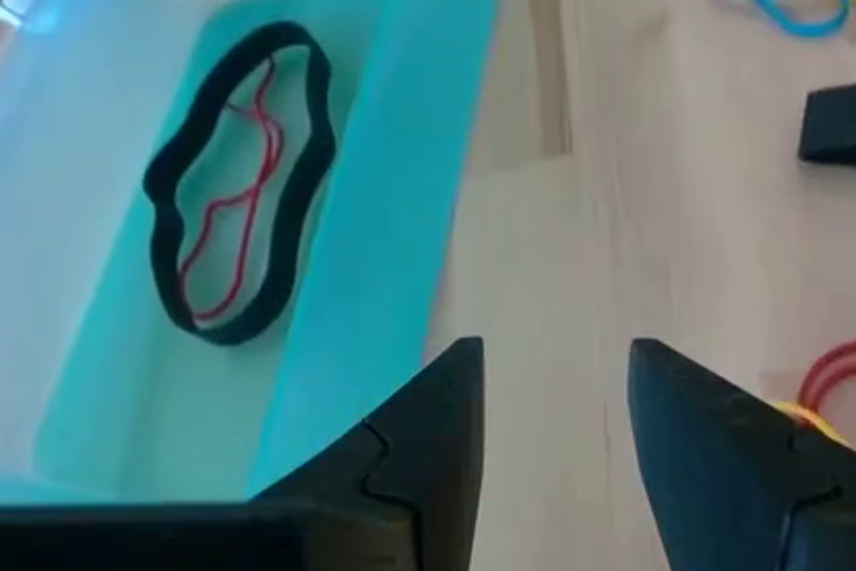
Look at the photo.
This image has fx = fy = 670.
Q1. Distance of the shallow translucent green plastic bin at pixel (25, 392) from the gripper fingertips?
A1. Something like 26.2cm.

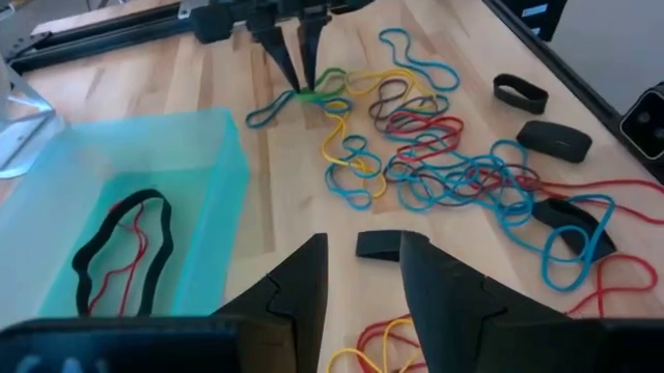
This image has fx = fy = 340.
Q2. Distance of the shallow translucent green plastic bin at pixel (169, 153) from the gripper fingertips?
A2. Something like 30.5cm.

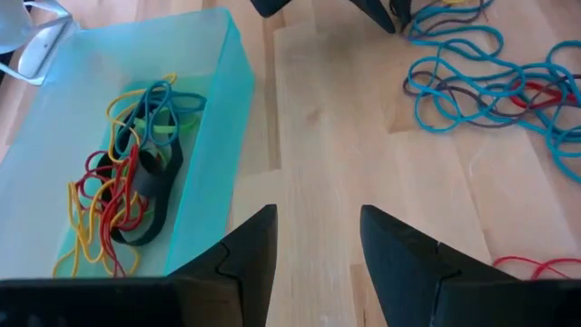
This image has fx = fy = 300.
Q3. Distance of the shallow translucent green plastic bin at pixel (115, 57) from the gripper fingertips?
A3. Something like 30.2cm.

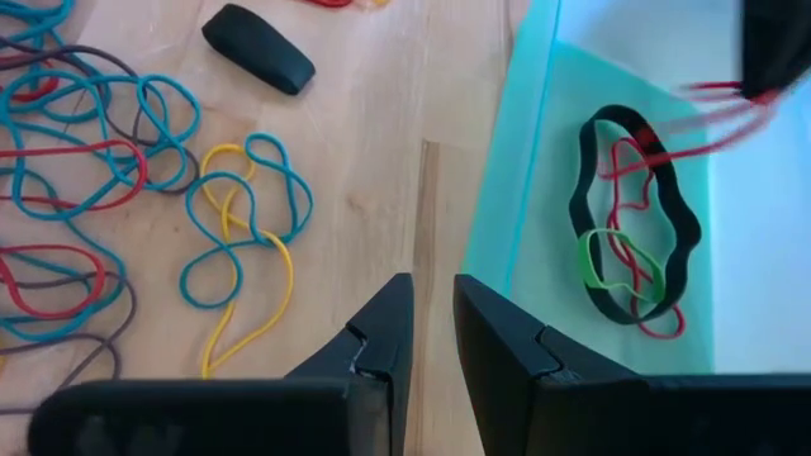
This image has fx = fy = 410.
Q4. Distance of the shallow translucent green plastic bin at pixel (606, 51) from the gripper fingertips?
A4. Something like 27.9cm.

